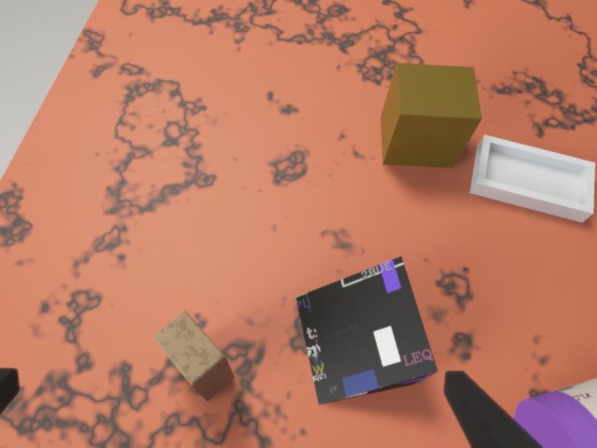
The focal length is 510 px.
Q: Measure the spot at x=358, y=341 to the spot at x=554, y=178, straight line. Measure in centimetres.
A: about 18 cm
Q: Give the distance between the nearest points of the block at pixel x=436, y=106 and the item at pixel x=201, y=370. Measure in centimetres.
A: about 16 cm
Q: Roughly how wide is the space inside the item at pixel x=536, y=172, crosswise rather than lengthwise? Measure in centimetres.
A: about 3 cm
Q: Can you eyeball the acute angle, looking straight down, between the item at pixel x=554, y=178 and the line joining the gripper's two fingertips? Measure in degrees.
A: about 16°
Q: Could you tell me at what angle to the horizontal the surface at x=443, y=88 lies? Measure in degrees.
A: about 0°
